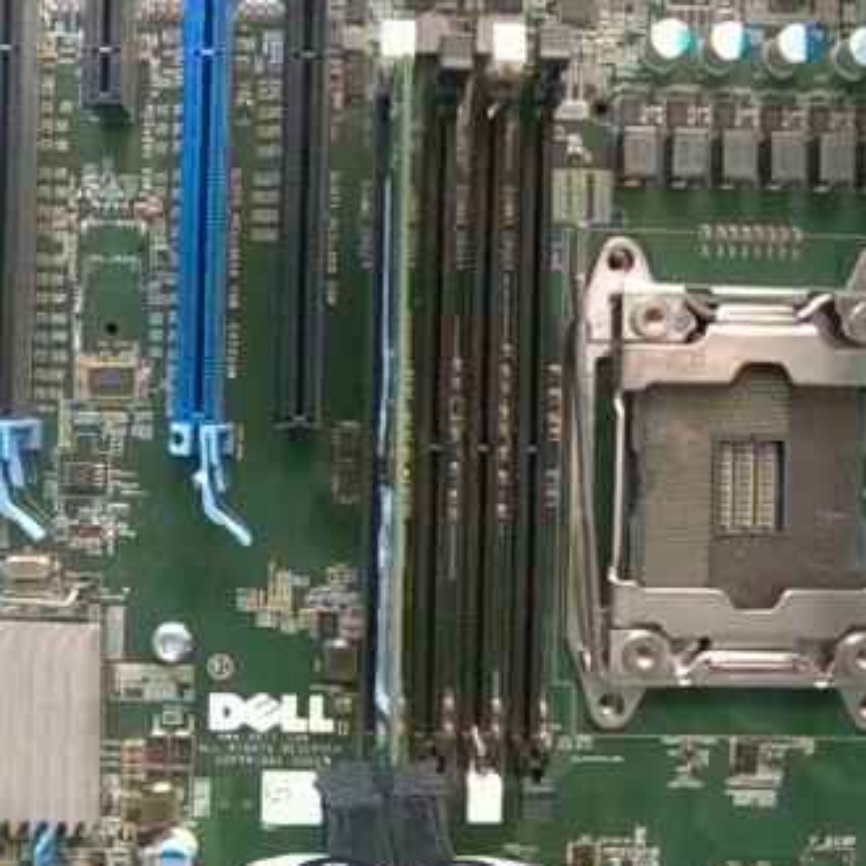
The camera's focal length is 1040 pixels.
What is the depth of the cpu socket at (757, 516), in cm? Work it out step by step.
True size ≈ 8.5 cm
Edges: (756, 687), (760, 286)
Size in the image = √((760 - 756)² + (687 - 286)²) = 401 px
Distance from the camera = focal length × true size / size in the image = 1040 × 8.5 / 401 = 22.0 cm
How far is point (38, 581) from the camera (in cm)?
21.9
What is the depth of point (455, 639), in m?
0.22
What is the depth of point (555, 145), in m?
0.22
